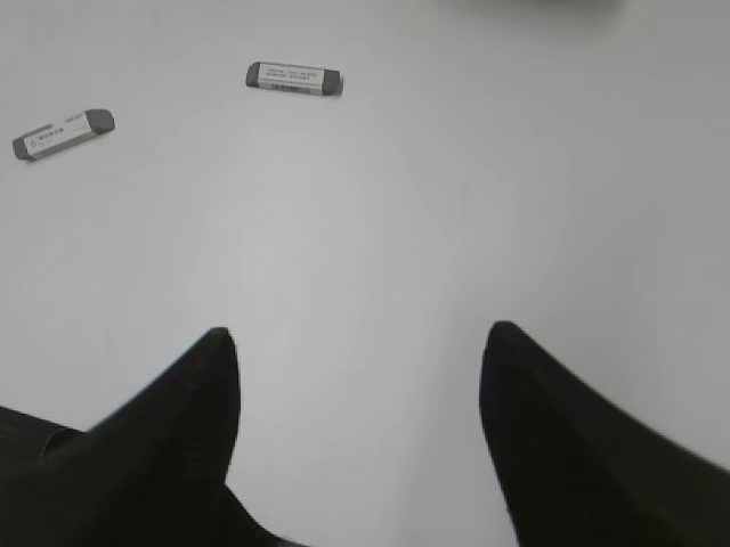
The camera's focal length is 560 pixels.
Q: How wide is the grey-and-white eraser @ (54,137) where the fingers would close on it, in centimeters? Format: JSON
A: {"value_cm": 1.8}
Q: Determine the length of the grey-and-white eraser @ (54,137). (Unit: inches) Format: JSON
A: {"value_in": 2.6}
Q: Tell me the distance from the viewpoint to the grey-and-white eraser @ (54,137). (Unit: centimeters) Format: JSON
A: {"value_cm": 37.2}
